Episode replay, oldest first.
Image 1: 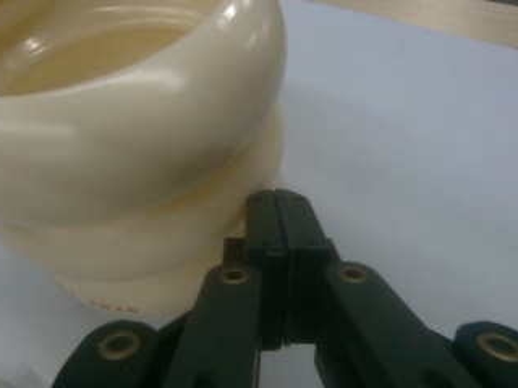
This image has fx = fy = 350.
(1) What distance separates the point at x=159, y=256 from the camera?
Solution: about 10.1 centimetres
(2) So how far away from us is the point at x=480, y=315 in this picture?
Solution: about 13.3 centimetres
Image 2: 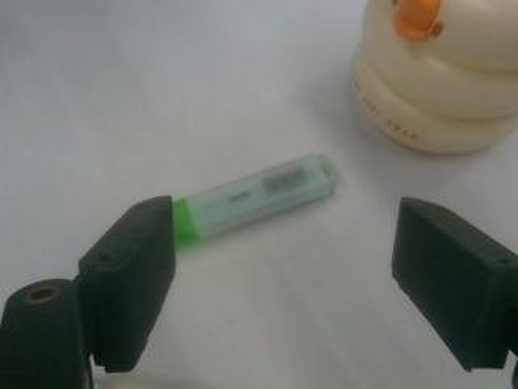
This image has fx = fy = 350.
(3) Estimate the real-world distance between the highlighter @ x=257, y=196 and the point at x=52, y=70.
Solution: about 18.7 centimetres
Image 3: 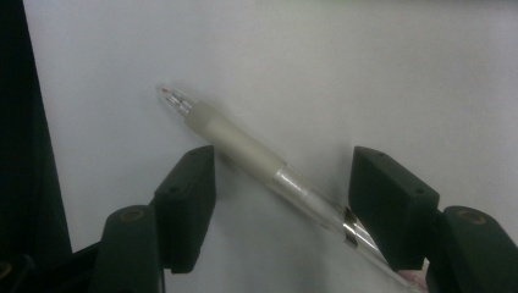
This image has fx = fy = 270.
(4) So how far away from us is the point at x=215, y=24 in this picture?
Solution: about 10.3 centimetres
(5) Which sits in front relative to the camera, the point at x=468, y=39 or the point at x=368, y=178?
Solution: the point at x=368, y=178
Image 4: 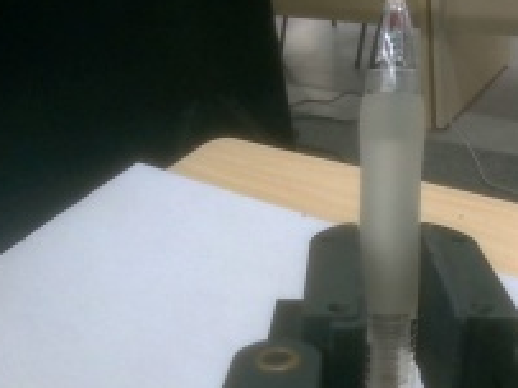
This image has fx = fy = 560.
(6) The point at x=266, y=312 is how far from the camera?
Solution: about 33.8 centimetres
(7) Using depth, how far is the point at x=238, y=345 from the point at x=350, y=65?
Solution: about 207.0 centimetres
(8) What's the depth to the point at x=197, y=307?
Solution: about 35.7 centimetres
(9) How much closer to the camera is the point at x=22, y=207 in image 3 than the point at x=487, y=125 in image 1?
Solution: 8.3 centimetres
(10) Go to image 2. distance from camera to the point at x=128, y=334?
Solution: about 6.8 centimetres
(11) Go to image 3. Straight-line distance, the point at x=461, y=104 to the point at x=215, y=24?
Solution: about 10.5 centimetres
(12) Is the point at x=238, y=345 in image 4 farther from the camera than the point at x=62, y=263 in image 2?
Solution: yes
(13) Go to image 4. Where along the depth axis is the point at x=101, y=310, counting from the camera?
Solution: about 37.7 centimetres
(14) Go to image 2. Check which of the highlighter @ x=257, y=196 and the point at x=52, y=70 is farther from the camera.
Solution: the point at x=52, y=70
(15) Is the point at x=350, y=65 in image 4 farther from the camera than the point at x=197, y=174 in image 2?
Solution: yes
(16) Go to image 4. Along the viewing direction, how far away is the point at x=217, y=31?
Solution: about 113.9 centimetres
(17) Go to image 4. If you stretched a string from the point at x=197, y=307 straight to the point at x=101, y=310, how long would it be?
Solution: about 6.7 centimetres
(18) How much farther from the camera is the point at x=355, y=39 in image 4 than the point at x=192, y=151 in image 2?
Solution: 224.9 centimetres
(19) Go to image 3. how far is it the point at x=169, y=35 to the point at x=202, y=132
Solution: about 4.2 centimetres
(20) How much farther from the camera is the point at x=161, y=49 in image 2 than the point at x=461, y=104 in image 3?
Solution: 14.6 centimetres
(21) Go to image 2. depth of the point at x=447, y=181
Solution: about 20.1 centimetres
